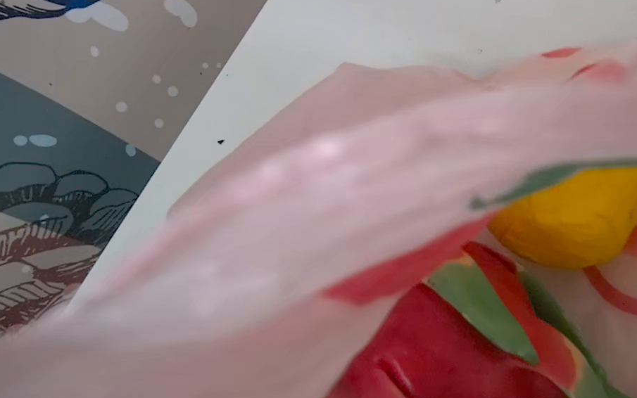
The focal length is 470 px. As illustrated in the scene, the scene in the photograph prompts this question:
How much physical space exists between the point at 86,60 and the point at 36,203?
111mm

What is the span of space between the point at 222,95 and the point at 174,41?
9.4 centimetres

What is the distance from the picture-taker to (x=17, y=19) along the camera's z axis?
0.407 m

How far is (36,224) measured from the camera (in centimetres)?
45.4

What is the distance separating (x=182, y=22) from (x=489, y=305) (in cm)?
40.3

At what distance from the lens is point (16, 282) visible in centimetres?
45.9

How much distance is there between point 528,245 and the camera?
0.171 m

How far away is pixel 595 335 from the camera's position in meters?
0.174

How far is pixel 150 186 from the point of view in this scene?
411 millimetres

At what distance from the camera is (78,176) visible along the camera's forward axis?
46.0cm

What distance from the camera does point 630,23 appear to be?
0.223 meters

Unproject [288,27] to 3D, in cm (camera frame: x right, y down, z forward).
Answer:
(-1.7, -12.1, 39.3)

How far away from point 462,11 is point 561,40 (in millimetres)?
73

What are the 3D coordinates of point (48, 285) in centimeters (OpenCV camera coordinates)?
(-21.4, 7.0, 47.3)

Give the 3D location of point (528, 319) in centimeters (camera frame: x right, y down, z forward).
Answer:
(7.0, 3.7, 14.4)

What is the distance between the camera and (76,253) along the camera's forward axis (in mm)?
478
